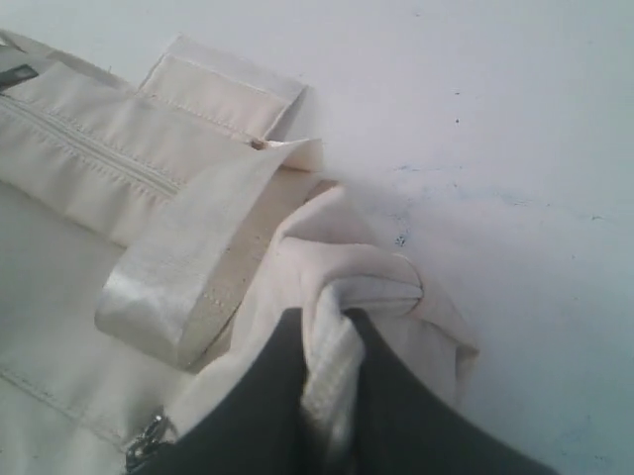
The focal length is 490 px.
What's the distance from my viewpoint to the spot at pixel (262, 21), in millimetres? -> 394 mm.
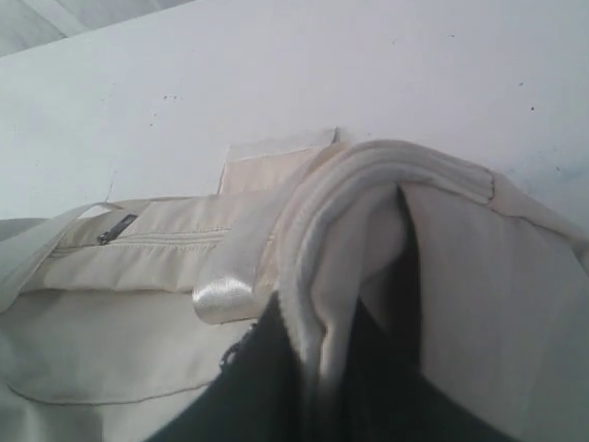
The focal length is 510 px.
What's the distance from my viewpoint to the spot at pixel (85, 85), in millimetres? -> 663 mm.
